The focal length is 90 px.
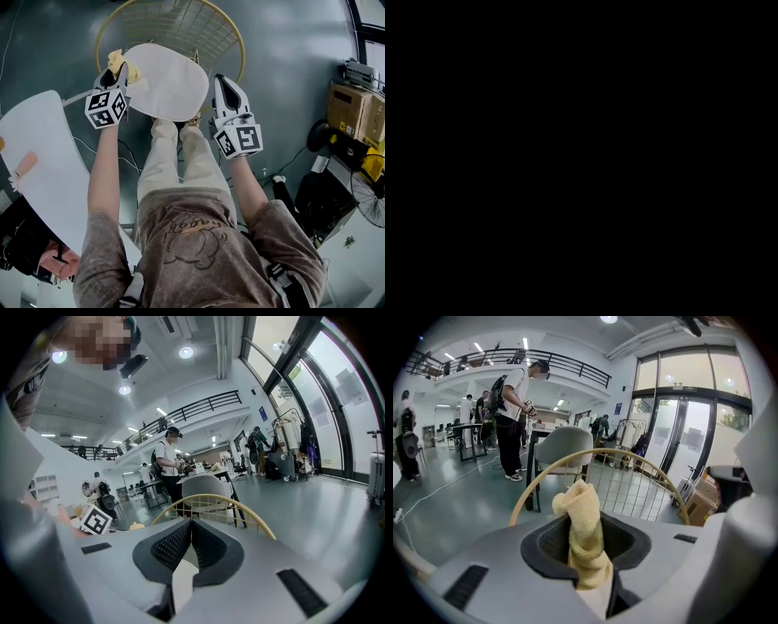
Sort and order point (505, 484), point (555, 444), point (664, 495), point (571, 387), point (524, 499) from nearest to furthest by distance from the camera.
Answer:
point (524, 499) < point (555, 444) < point (505, 484) < point (664, 495) < point (571, 387)

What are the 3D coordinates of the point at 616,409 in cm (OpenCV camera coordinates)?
(125.4, -226.9, 306.2)

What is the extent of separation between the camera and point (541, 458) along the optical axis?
57.8 cm

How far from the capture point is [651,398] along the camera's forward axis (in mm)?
2070

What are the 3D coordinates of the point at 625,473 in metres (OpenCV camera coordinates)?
(1.119, 0.190, 2.363)

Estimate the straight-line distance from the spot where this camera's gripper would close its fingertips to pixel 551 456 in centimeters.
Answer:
50.9

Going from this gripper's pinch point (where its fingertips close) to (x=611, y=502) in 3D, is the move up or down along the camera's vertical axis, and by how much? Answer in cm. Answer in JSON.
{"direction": "down", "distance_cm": 43.9}

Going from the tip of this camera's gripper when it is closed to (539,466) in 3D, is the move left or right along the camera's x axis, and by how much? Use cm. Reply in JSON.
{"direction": "left", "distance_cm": 40.7}

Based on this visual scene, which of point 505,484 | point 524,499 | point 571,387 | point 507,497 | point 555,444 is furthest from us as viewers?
point 571,387

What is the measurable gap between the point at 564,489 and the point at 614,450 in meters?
1.033

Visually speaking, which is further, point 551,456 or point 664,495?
point 664,495

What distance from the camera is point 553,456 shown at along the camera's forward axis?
55.4 centimetres

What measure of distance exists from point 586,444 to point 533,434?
46.4 centimetres

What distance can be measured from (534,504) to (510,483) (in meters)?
0.539

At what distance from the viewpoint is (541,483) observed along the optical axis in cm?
117.7

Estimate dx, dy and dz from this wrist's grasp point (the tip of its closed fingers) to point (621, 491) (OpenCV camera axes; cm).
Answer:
(65.9, 38.6, 142.4)

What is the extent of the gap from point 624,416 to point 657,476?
90.60 inches

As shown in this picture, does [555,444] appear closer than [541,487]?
Yes

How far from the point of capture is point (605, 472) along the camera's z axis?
2195mm

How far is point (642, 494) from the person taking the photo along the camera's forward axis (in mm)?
1552

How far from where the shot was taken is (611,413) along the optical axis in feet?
10.992

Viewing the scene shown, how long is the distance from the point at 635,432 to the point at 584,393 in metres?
2.717

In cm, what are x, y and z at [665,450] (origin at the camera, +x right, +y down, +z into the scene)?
(217.2, -42.7, 191.1)

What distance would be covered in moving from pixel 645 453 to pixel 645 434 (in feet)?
1.949

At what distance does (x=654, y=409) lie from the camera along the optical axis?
2042 mm

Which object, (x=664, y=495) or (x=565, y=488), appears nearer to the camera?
(x=565, y=488)

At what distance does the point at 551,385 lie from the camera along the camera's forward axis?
103.54 inches
